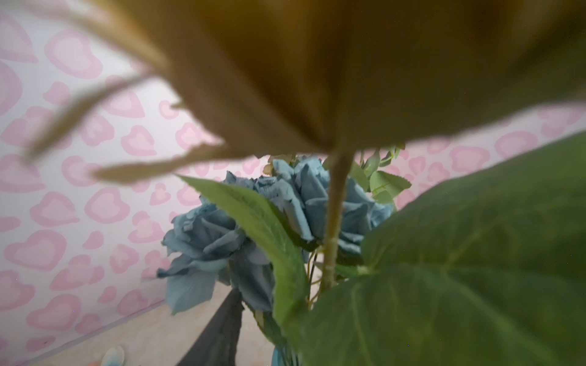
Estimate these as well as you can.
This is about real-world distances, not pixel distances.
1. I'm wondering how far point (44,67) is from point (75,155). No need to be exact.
about 14 centimetres
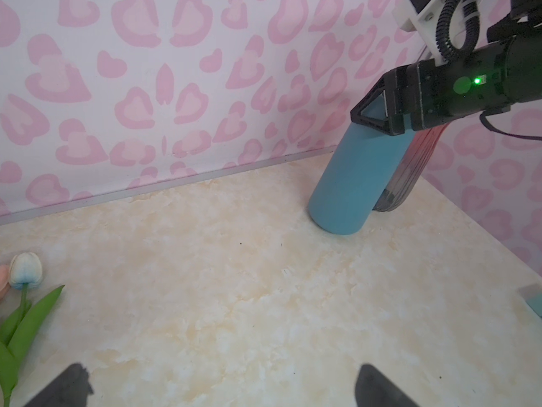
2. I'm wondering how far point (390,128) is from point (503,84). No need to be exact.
about 10 centimetres
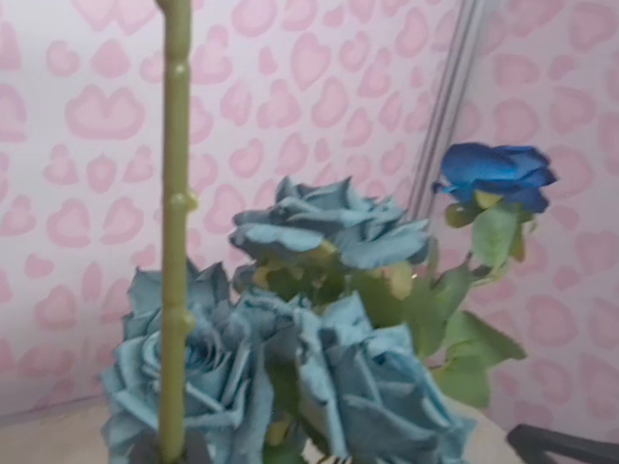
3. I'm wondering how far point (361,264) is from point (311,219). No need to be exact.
about 3 centimetres
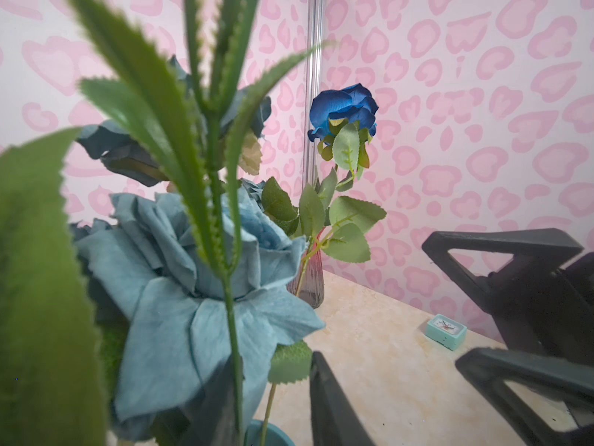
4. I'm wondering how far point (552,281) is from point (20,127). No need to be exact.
about 61 centimetres
